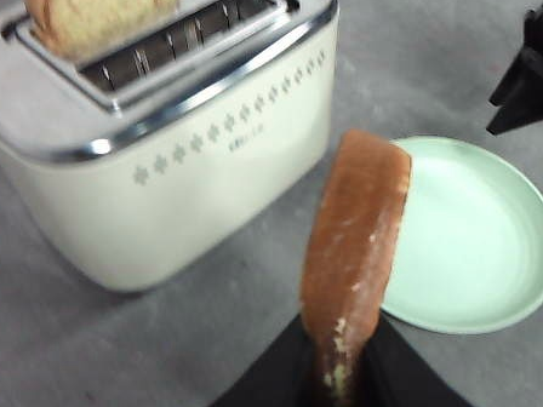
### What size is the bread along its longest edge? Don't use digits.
Five centimetres.

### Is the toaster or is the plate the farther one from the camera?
The plate.

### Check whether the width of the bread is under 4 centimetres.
Yes.

